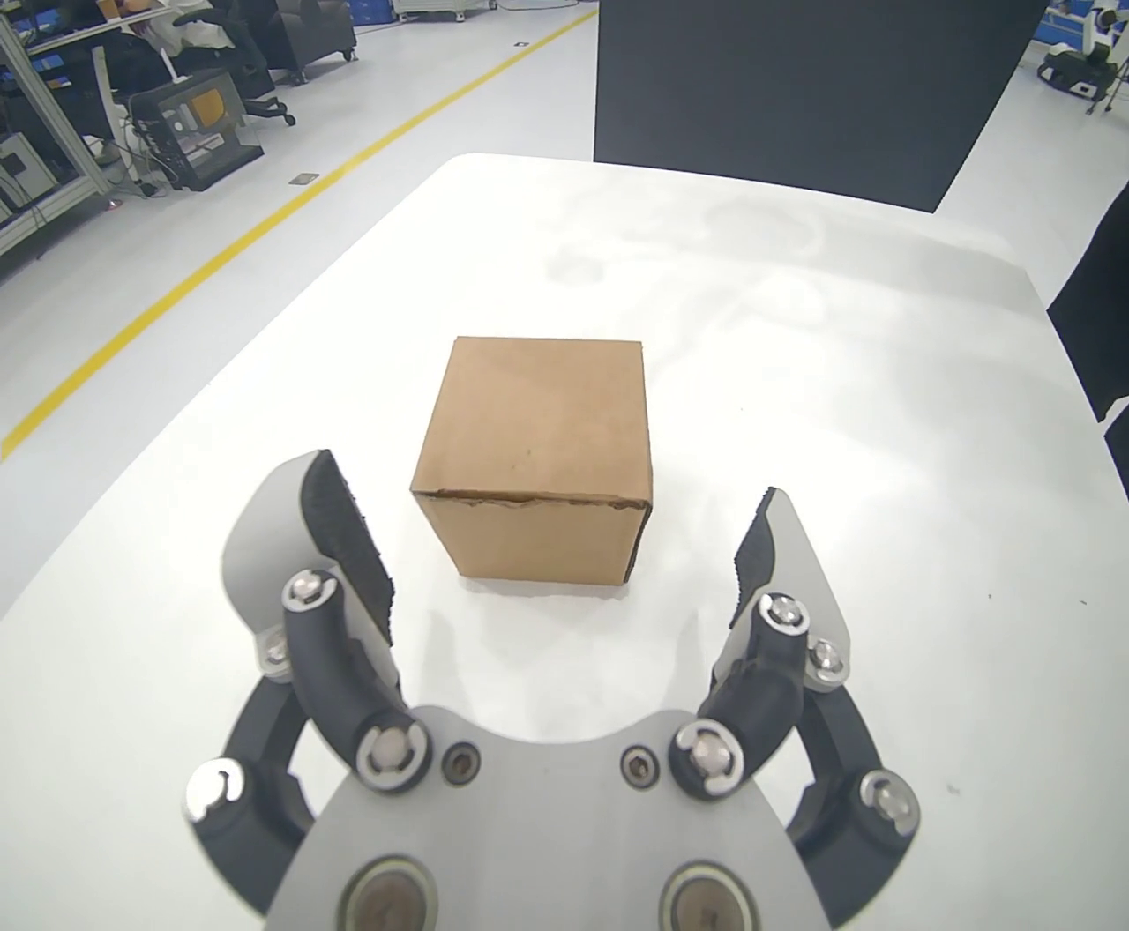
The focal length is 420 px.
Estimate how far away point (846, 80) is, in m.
0.68
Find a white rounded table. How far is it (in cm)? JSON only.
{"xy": [793, 353], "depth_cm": 28.8}
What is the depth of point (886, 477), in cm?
23.2
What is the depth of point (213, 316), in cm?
142.9
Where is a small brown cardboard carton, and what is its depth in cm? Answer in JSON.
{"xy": [537, 468], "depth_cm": 14.5}
